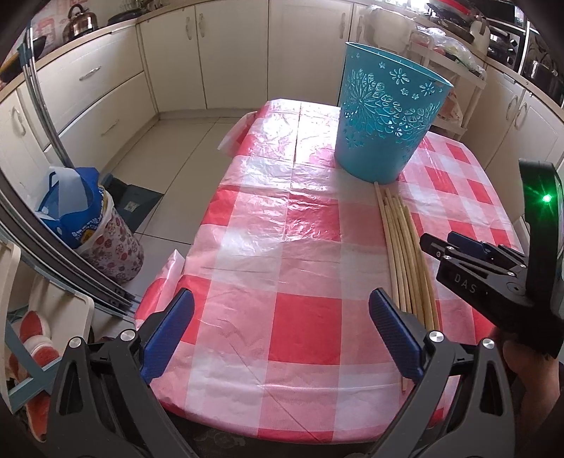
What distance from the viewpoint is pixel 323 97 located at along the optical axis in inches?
39.06

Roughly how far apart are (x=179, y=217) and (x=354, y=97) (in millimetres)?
739

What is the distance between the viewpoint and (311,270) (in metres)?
0.193

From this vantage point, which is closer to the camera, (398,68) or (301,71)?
(398,68)

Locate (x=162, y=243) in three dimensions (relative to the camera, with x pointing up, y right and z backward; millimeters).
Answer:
(-53, -424, -699)

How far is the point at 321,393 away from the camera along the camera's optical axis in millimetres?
130

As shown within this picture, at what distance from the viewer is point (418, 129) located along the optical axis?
18.4 cm

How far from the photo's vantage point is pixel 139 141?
1054 millimetres

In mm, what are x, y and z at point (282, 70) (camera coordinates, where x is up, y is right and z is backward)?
(807, 12, -894)

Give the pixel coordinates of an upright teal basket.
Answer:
[384,116]

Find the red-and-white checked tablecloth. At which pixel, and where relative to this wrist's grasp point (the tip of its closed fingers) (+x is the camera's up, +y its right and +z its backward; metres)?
[282, 247], offset (0.018, 0.002, -0.074)

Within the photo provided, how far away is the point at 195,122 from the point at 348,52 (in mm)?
1237

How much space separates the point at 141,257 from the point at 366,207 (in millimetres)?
724

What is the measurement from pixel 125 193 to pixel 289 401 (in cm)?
104.4

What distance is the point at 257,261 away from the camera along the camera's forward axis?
0.194 metres

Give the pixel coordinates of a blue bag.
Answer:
[88, 226]

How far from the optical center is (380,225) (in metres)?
0.229

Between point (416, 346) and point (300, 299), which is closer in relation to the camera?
point (416, 346)

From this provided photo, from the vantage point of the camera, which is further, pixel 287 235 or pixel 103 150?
pixel 103 150

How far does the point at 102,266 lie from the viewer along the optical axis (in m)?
0.476
